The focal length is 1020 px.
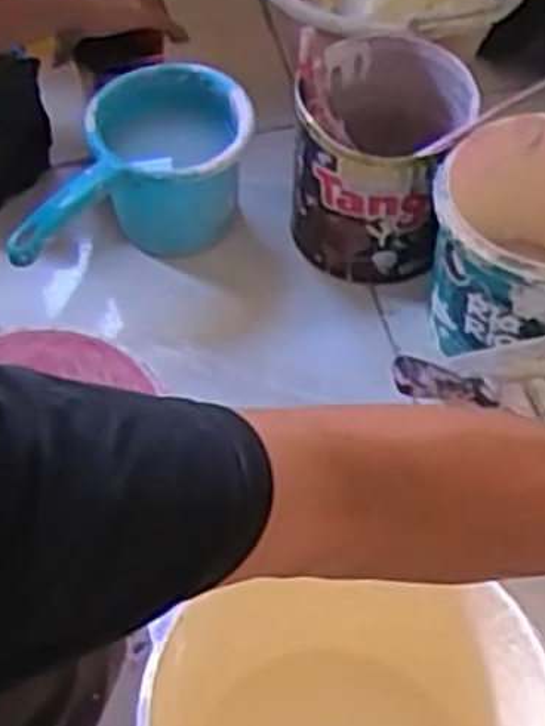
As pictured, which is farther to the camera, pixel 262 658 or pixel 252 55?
pixel 252 55

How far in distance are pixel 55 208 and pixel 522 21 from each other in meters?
0.53

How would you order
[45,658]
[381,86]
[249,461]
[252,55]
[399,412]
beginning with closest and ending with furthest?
1. [45,658]
2. [249,461]
3. [399,412]
4. [381,86]
5. [252,55]

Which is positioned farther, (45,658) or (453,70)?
(453,70)

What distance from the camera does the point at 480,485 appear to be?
0.43 meters

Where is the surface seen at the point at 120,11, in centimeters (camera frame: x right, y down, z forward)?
(-13.7, -31.7, 90.6)

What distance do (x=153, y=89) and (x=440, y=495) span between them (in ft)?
1.96

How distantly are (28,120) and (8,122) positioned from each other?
0.073ft

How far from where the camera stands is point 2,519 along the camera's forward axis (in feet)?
1.00

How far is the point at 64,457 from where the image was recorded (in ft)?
1.11

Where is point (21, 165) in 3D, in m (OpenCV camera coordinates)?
(-0.239, -0.189, 0.957)

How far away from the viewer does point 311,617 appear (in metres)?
0.69

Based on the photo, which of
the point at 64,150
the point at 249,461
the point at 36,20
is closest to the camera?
the point at 249,461

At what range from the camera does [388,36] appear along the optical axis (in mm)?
887

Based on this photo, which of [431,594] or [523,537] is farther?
[431,594]

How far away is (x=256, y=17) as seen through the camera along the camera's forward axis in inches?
46.05

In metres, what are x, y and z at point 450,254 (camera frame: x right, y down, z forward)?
(0.134, -0.083, 0.785)

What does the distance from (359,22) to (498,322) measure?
306 mm

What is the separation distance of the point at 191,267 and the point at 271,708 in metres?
0.41

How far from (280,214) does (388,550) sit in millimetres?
663

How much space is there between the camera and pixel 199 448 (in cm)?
38.0

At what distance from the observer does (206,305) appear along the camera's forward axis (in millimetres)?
912

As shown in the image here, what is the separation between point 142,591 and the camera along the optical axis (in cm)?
36.0
